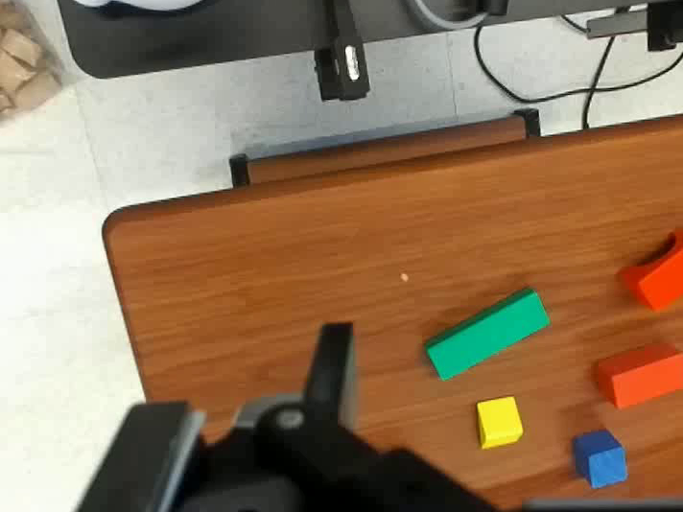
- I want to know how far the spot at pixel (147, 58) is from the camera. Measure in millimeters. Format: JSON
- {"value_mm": 462}
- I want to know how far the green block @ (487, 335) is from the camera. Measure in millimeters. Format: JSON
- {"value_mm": 516}
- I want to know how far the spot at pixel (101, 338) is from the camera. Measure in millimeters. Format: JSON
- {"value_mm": 1282}
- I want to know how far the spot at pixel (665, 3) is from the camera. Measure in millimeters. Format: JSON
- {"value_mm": 497}
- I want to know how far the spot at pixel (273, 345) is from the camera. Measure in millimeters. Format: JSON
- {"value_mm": 514}
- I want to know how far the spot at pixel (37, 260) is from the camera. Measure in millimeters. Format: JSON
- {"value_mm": 1245}
